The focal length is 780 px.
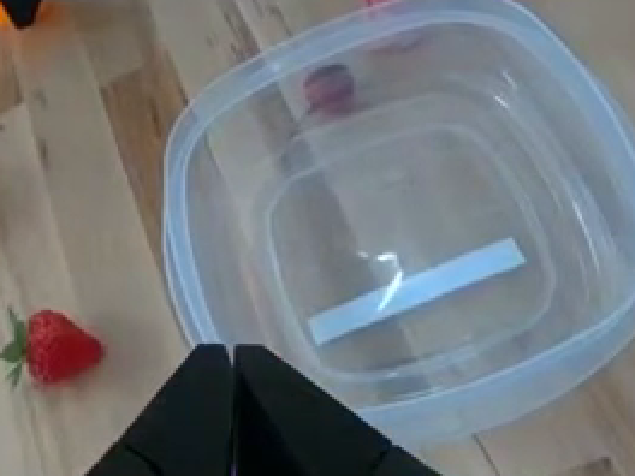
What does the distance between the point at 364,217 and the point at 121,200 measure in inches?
4.71

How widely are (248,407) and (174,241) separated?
272 mm

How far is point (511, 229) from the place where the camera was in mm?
324

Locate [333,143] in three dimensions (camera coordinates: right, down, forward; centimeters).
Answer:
(0.6, -4.3, 36.0)

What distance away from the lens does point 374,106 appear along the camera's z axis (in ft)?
1.195

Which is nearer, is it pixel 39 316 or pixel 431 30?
pixel 39 316

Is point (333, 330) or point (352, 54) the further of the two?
point (352, 54)

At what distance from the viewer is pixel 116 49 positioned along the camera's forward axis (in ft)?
1.376

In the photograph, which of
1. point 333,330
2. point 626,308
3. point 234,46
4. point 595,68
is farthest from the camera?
point 234,46

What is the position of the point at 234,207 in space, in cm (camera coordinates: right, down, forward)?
(-3.9, -1.4, 35.6)

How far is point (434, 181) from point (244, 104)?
0.102 meters

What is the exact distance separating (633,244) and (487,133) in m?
0.073

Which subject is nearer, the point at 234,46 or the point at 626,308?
the point at 626,308

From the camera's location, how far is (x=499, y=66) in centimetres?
35.8

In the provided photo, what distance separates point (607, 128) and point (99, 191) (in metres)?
0.226

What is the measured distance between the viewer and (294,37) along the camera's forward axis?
392mm

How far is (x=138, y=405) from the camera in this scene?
323 mm

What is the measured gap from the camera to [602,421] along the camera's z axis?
0.939ft

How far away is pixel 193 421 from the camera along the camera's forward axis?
0.078 m

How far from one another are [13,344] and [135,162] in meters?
0.108

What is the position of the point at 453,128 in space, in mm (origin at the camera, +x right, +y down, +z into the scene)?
(56, -47, 350)

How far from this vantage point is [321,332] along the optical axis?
321 mm

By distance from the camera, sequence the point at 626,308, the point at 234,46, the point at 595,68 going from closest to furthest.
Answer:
the point at 626,308 → the point at 595,68 → the point at 234,46
